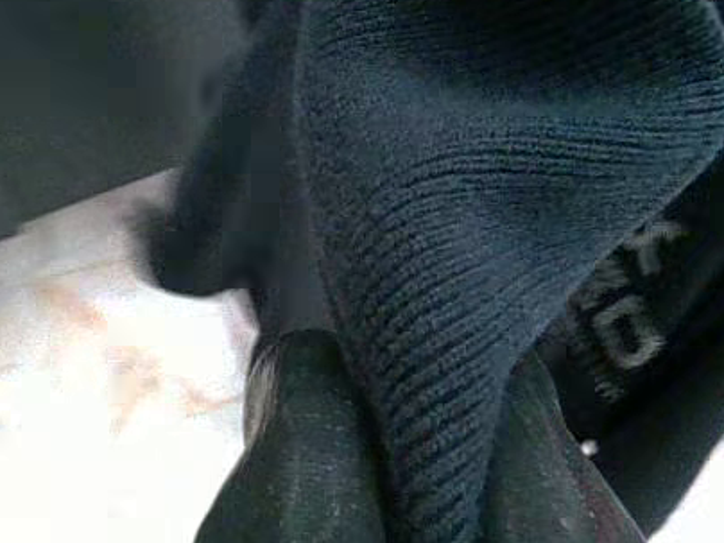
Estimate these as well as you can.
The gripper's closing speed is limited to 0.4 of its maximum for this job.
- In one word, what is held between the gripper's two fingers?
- Fabric
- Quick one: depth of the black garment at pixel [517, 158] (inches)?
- 3.0 in
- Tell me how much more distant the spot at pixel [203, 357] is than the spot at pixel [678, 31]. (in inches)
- 33.5 in
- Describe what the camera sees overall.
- Two dark gripper fingers are pinching a piece of dark, ribbed cloth that fills much of the view. Pale lettering shows on dark material at the right, and a bright, whitish surface with faint orange-brown marks is at the lower left.
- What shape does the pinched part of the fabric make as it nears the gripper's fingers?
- It narrows to a tapered point, roughly like an upside-down triangle.
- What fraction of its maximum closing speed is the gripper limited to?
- The gripper is limited to 0.4 of its maximum closing speed.
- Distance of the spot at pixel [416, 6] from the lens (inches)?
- 3.3 in
